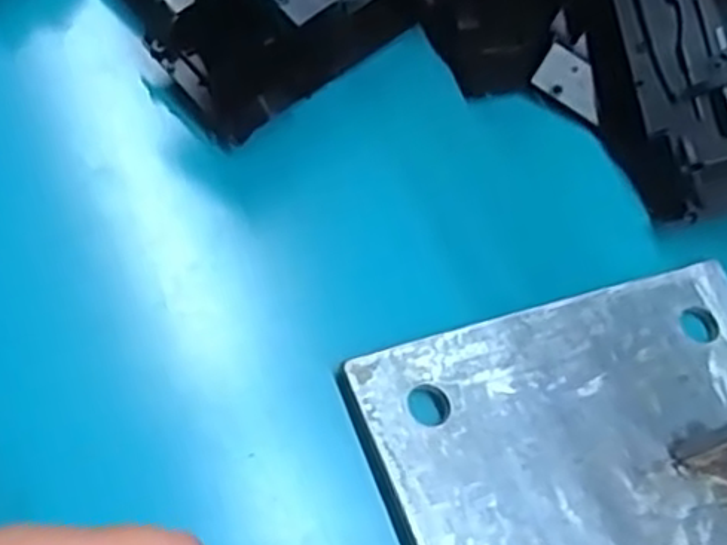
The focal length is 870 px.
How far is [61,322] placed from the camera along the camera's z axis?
13.77 inches

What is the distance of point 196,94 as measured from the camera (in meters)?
0.408

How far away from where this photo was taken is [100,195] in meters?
0.382

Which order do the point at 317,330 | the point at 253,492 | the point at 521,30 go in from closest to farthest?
the point at 253,492 → the point at 317,330 → the point at 521,30

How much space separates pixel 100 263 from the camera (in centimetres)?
36.7

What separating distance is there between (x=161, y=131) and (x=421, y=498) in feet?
0.675

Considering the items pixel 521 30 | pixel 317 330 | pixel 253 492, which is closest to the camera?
pixel 253 492

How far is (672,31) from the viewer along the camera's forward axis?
1.435 feet

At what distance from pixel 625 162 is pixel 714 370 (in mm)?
109

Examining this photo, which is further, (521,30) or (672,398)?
(521,30)

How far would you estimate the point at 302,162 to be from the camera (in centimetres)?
41.4

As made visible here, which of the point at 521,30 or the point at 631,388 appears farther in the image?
the point at 521,30

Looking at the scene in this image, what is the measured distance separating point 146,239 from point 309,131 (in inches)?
3.85

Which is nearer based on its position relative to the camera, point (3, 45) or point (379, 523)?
point (379, 523)

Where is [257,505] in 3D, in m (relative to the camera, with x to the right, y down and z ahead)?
(-0.042, 0.093, 0.338)

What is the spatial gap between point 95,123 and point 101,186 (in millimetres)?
33

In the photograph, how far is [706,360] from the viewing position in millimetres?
412

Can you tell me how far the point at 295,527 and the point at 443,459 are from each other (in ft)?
0.217

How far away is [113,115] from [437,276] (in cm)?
16.9

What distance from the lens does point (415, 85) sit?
17.72 inches

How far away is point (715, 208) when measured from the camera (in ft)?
1.404

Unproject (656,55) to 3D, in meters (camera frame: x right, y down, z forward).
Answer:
(0.134, -0.101, 0.439)

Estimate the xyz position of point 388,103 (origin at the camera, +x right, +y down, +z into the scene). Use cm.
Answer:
(1.1, -8.4, 44.2)
